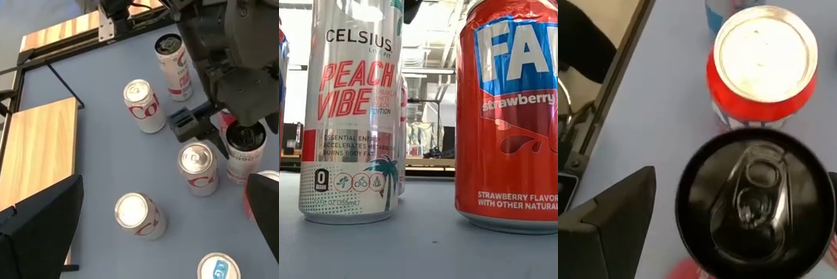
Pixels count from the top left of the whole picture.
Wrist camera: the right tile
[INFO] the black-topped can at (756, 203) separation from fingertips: 2 centimetres
